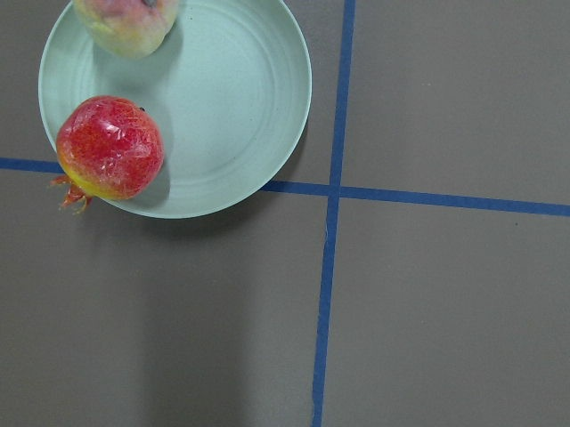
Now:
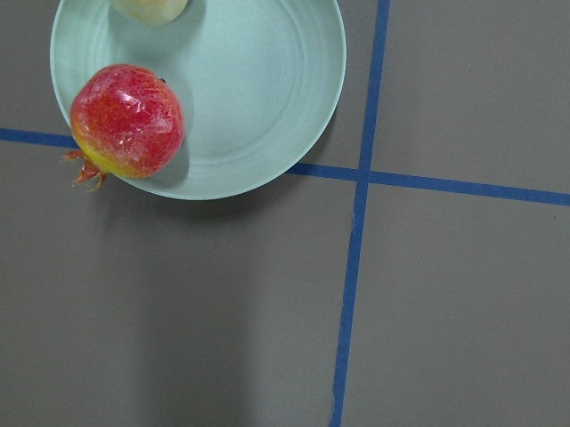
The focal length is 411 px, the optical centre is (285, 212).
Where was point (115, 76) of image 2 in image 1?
[96, 107]
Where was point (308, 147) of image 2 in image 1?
[279, 166]
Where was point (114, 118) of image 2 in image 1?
[96, 146]
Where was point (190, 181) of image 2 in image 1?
[170, 201]
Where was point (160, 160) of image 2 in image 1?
[141, 182]
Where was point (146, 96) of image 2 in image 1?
[125, 124]
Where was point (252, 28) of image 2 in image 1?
[226, 58]
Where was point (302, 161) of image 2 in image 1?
[275, 179]
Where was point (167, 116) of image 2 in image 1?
[146, 141]
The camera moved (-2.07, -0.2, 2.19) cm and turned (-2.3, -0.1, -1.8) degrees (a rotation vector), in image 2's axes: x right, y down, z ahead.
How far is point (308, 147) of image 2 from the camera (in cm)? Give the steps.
Match in image 1: (279, 166)
Lens distortion: small
Corrected for the turn = (279, 166) rotated by (2.3, 0.1, 1.8) degrees = (281, 149)
Shift in x = 281 - 308 = -27 px
Pixels from centre = 281 - 285 = -4 px
Depth = (focal length · move right - pixels from centre · move ahead) / shift = (411 · (-2.07) - (-4) · 2.19) / (-27) = (-850.77 - (-8.76)) / (-27) = -842.01 / (-27) = 31.2 cm
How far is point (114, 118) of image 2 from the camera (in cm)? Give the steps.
Match in image 1: (96, 146)
Lens distortion: small
Corrected for the turn = (96, 146) rotated by (2.3, 0.1, 1.8) degrees = (98, 123)
Shift in x = 98 - 114 = -16 px
Pixels from centre = 98 - 285 = -187 px
Depth = (focal length · move right - pixels from centre · move ahead) / shift = (411 · (-2.07) - (-187) · 2.19) / (-16) = (-850.77 - (-409.53)) / (-16) = -441.24 / (-16) = 27.6 cm
